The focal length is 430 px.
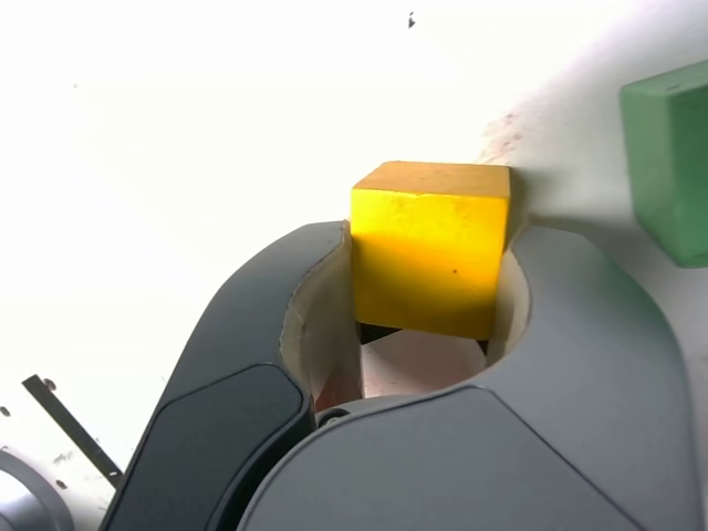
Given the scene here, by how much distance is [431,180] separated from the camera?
0.382 feet

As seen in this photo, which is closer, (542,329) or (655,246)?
(542,329)

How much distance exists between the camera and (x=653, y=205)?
0.359 feet

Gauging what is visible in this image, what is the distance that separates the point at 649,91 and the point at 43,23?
0.676 ft

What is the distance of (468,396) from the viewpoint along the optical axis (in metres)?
0.062

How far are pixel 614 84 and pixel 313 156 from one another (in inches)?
3.71

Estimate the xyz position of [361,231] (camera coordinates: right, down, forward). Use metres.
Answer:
(0.003, -0.009, 0.113)

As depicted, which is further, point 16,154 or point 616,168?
point 16,154

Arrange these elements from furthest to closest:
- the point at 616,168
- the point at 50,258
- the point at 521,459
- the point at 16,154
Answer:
1. the point at 50,258
2. the point at 16,154
3. the point at 616,168
4. the point at 521,459

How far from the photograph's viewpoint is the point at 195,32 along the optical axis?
0.488 ft

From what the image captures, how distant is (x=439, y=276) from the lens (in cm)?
11.0

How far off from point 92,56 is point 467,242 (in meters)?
0.160

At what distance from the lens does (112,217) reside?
0.194 m

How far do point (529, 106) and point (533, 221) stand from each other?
0.118 feet

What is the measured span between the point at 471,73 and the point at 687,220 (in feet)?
0.230

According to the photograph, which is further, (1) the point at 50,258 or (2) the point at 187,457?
(1) the point at 50,258

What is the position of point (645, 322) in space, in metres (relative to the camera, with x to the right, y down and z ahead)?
(0.050, 0.010, 0.072)

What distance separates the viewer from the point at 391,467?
55 millimetres

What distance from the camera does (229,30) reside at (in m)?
0.145

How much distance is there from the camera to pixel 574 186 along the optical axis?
0.133 meters

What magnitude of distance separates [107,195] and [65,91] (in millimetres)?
44

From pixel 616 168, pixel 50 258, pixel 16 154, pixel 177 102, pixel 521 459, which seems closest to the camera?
pixel 521 459

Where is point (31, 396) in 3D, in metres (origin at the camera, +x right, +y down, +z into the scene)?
(-0.205, 0.084, 0.274)
